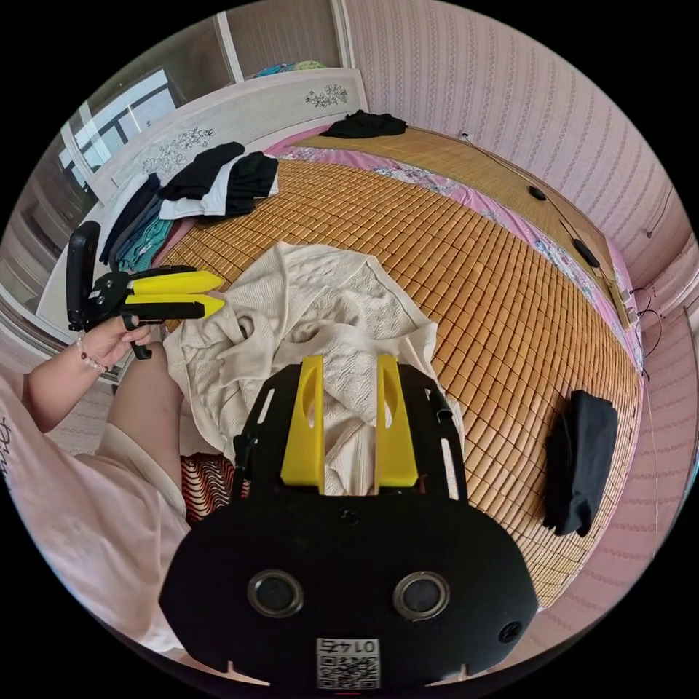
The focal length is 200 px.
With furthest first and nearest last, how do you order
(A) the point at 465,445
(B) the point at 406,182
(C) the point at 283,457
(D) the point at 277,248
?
(B) the point at 406,182 → (D) the point at 277,248 → (A) the point at 465,445 → (C) the point at 283,457

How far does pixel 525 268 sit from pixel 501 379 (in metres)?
0.34

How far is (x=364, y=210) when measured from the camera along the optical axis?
0.47m

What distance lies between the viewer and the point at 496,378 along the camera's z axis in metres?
0.31

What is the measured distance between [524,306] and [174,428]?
2.755 ft

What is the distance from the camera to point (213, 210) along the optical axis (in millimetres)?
429

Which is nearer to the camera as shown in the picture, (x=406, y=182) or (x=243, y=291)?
(x=243, y=291)

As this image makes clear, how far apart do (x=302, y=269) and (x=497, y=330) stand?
16.38 inches

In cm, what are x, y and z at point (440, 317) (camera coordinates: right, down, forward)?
(16.6, -7.4, 35.3)

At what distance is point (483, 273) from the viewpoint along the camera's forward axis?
0.38 metres

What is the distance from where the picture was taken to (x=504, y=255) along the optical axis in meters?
0.40

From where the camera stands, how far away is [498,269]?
38.3 centimetres

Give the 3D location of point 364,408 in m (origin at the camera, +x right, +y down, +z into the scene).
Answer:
(0.017, 0.062, 0.244)

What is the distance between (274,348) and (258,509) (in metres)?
0.30

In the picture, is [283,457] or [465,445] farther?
[465,445]

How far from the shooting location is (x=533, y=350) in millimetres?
321

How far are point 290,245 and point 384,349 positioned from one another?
13.37 inches

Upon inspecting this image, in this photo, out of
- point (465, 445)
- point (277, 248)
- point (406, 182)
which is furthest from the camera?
point (406, 182)

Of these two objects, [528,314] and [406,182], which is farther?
[406,182]

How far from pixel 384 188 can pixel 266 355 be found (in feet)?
2.04

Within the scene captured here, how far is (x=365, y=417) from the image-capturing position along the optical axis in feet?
0.81

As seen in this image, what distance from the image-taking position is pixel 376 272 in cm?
39.2

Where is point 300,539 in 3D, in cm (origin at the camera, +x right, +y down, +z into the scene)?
(-1.3, 4.5, 3.8)
